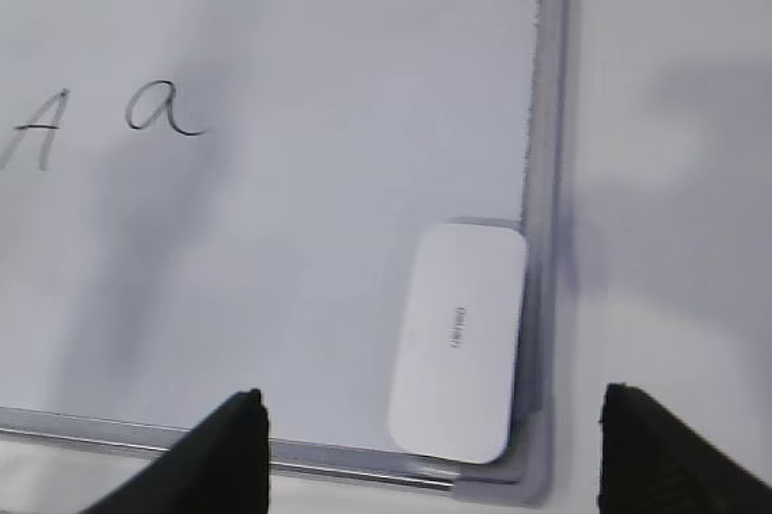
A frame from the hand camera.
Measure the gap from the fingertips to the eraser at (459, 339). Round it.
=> About 0.22 meters straight-line.
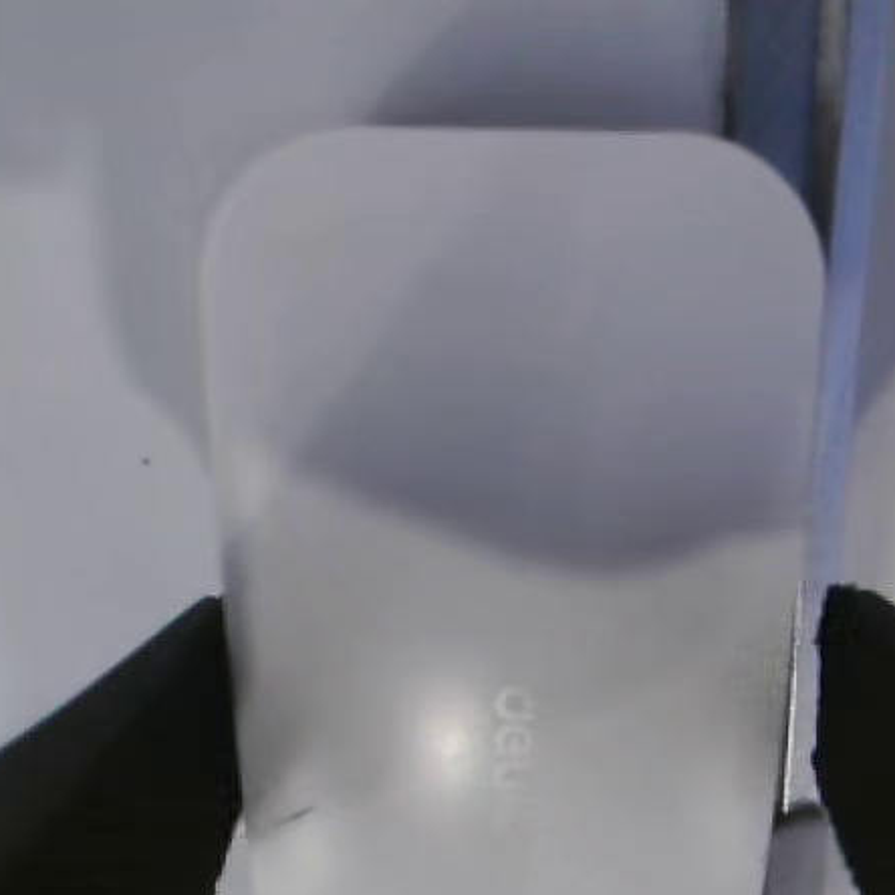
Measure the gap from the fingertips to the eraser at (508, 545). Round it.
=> About 0.03 meters straight-line.
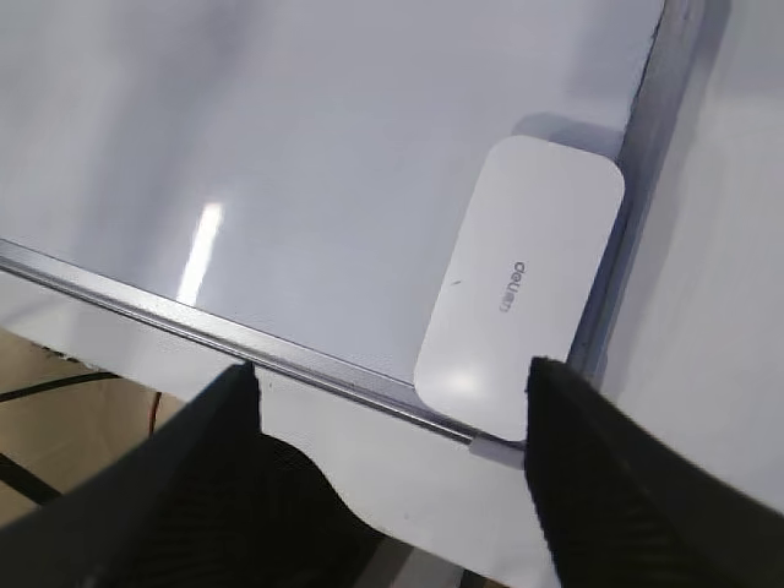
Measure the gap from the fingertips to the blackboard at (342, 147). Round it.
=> About 0.22 meters straight-line.
